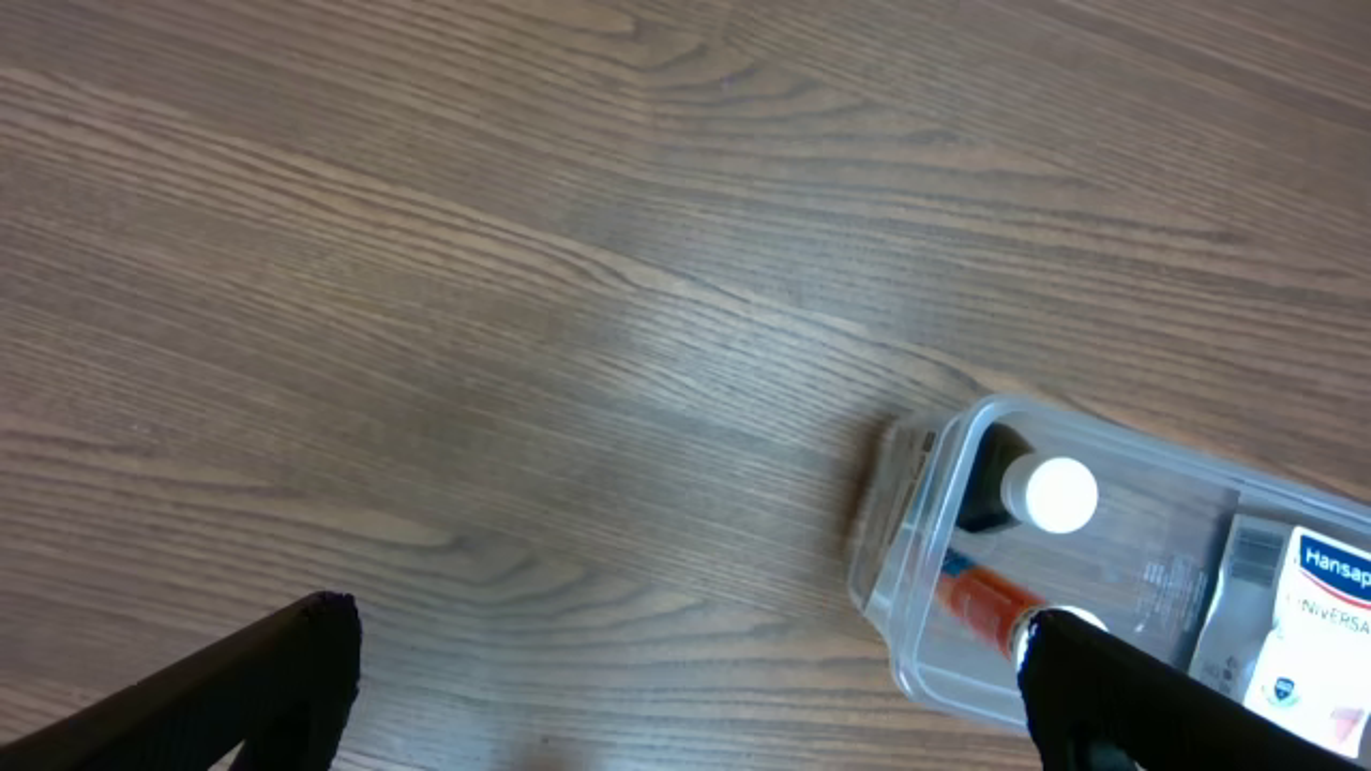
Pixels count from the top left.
[request] Using clock directions with 12 straight ahead, is the white cap at (1050, 491) nearer 3 o'clock or 9 o'clock for someone in front of the camera facing it?
[reply] 9 o'clock.
[request] From the viewpoint of someone looking back toward the camera, is the white cap at (1050, 491) on their left or right?
[reply] Left.
